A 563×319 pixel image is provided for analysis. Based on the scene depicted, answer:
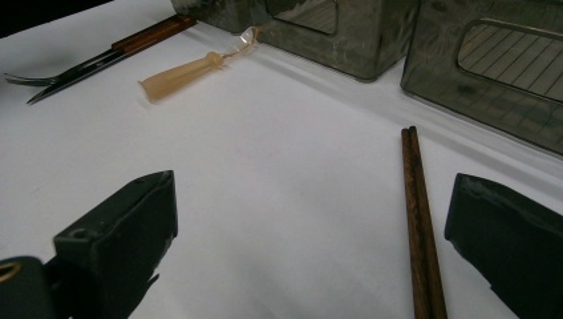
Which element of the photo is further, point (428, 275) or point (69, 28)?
point (69, 28)

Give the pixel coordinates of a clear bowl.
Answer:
(365,40)

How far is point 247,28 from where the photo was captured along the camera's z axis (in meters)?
0.325

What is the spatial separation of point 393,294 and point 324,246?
37 millimetres

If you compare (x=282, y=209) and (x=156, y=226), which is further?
(x=282, y=209)

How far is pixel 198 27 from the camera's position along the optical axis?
14.27 inches

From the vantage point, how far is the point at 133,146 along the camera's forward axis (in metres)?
0.221

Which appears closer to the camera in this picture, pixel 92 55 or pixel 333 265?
pixel 333 265

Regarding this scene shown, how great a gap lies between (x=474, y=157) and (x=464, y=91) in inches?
1.73

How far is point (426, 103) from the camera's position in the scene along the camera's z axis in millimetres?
208

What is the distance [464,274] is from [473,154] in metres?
0.078

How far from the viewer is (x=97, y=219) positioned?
62 mm

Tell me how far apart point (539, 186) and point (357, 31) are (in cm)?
14.8

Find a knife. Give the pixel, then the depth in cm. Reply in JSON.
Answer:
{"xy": [93, 63], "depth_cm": 31.8}

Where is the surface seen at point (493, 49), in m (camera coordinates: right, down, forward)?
(0.177, -0.091, 0.239)

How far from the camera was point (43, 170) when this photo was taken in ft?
0.713

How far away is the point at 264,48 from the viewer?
0.297 meters

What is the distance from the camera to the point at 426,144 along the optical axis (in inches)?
7.22

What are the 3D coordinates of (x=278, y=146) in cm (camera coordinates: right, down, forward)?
(-0.2, -0.9, 20.0)
